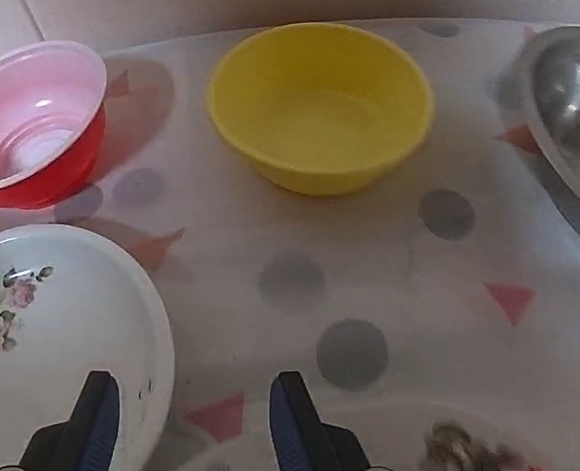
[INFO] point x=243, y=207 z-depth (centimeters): 26.6
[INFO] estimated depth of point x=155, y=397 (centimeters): 18.0
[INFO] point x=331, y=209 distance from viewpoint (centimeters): 26.3
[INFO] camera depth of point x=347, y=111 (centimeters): 28.8
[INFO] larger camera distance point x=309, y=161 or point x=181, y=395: point x=309, y=161
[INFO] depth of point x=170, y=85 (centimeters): 32.3
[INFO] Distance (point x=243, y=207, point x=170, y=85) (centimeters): 11.7
